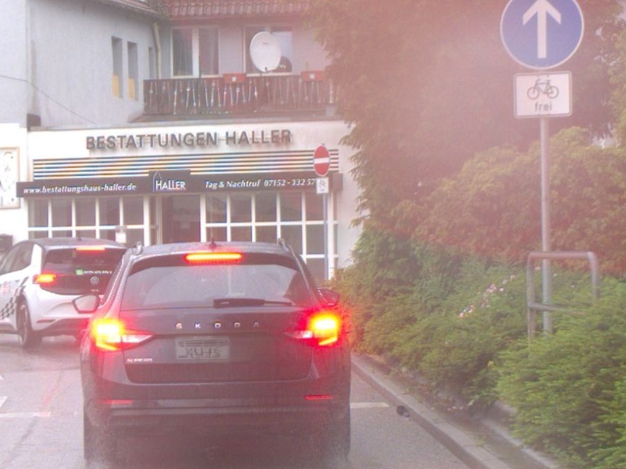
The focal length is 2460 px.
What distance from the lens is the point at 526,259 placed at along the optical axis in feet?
65.8

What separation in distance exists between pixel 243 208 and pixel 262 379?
39556 mm

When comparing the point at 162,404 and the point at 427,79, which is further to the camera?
the point at 427,79

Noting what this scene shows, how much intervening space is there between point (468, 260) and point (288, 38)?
3708 centimetres

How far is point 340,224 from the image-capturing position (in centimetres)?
4943

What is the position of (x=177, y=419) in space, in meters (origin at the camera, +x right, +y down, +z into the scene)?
(-0.83, 1.13, 15.10)

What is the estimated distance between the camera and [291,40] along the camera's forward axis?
58.8m

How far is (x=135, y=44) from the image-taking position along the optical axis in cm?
5745

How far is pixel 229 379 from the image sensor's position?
15.1 metres

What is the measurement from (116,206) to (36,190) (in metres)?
2.07

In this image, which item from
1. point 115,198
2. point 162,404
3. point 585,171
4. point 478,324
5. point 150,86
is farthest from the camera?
point 150,86

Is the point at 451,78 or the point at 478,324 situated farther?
the point at 451,78

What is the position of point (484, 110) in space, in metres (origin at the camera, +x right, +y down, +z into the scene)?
(1.72, -1.23, 24.89)

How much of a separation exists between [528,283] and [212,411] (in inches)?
202

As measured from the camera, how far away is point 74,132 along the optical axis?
5094 cm

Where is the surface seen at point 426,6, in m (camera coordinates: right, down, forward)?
(1.20, -2.39, 26.05)

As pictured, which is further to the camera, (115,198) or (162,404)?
(115,198)

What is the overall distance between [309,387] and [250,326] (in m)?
0.52

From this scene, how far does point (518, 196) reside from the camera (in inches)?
876

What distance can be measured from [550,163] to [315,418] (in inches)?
296

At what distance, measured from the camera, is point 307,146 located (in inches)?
1943

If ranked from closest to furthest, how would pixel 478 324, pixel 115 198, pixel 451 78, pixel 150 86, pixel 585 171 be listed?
pixel 478 324
pixel 585 171
pixel 451 78
pixel 115 198
pixel 150 86

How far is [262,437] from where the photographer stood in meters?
15.3
